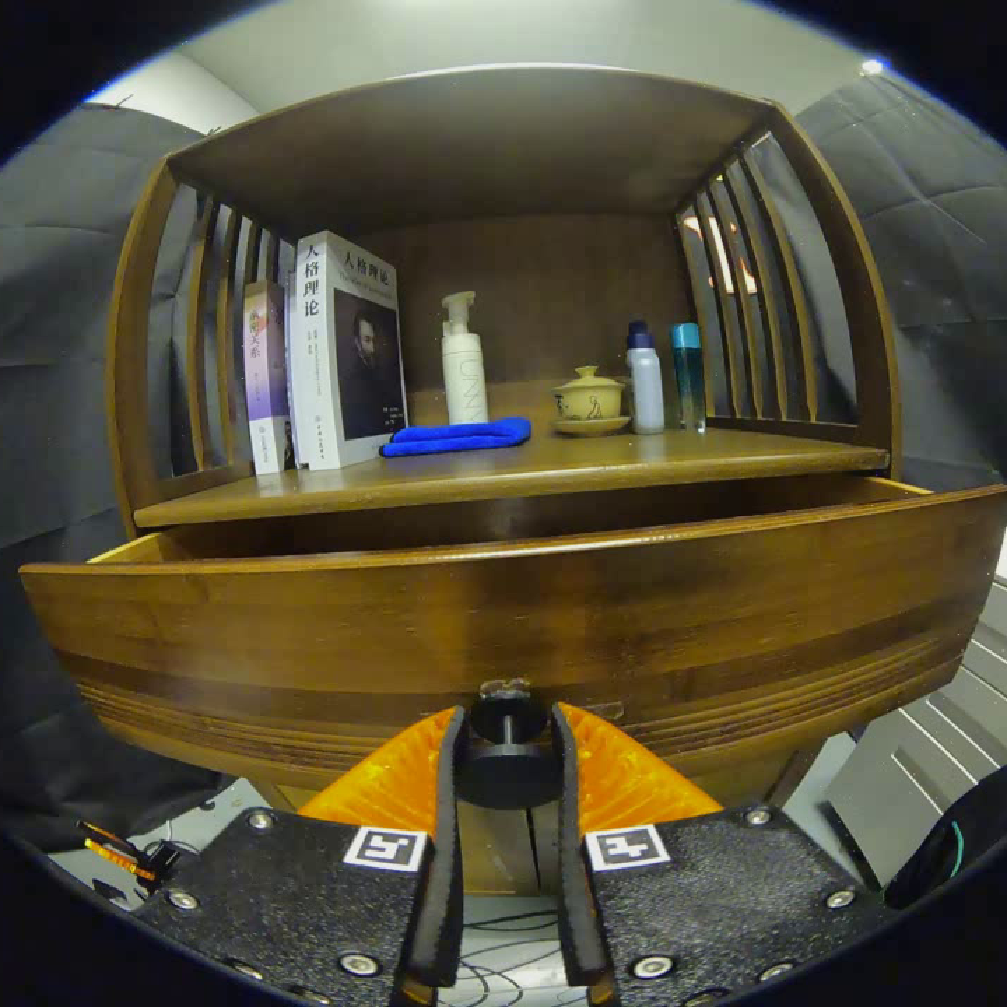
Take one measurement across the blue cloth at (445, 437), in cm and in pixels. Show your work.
Actual span ≈ 14.2 cm
Edge pixels: (386, 444), (530, 429)
Apparent span = sqrt((530 - 386)^2 + (444 - 429)^2) = 145 px
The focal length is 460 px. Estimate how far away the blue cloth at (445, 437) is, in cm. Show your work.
Distance from the camera = focal length * actual span / apparent span = 460 * 14.2 / 145 = 45.0 cm
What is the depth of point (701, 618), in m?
0.15
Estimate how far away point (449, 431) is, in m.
0.43
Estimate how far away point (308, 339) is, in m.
0.35
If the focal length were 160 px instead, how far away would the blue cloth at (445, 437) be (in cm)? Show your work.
Distance from the camera = focal length * actual span / apparent span = 160 * 14.2 / 145 = 15.7 cm
